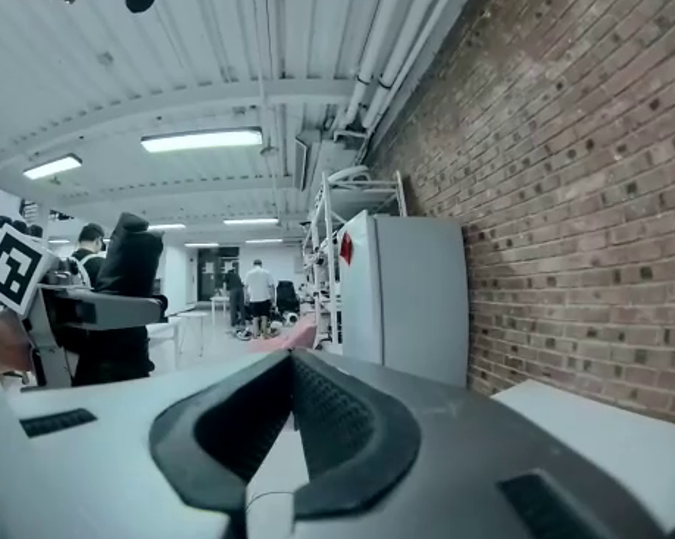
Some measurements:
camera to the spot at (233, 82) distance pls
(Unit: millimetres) The spot at (233, 82) sits about 1314 millimetres away.
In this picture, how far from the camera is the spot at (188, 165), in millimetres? Its depth is about 2472 millimetres.
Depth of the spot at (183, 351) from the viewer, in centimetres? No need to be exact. Roughly 302 centimetres from the viewpoint.
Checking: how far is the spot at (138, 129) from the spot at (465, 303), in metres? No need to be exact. About 3.24 metres, straight-line.
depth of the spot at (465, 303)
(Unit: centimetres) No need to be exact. Looks like 109 centimetres.
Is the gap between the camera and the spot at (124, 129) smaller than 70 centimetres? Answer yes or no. No
